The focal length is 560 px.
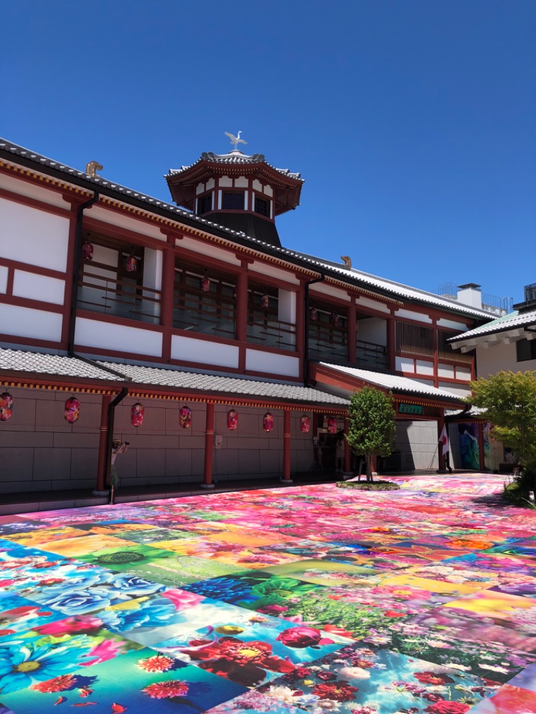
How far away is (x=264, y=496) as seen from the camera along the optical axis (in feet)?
46.2

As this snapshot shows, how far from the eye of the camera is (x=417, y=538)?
9.20 metres

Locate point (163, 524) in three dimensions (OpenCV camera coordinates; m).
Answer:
(-1.84, 2.97, 9.91)

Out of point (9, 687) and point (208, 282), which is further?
point (208, 282)

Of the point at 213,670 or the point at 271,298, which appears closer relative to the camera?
the point at 213,670

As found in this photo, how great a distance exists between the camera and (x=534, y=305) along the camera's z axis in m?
25.1

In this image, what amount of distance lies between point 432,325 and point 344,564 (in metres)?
19.8

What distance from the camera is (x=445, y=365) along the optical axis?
84.1 ft

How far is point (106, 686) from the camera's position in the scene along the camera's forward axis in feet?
12.1

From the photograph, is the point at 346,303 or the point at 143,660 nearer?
the point at 143,660

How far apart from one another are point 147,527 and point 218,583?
375 centimetres

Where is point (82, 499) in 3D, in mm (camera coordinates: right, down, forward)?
(-3956, 3029, 11922)

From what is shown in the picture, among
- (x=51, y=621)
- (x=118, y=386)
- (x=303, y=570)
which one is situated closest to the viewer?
(x=51, y=621)

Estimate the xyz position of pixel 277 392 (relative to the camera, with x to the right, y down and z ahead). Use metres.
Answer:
(0.26, 1.03, 16.34)

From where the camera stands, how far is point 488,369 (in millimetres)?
24781

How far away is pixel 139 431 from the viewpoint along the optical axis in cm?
1520

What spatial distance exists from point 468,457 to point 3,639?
23022 mm

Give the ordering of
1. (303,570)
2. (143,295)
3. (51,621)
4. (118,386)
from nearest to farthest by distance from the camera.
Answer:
(51,621) < (303,570) < (118,386) < (143,295)

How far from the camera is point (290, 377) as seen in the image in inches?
751

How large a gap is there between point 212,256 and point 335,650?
13946 millimetres

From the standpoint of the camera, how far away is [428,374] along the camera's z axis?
2478cm

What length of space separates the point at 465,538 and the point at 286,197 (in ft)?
60.1

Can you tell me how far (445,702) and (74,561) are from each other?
5.07m
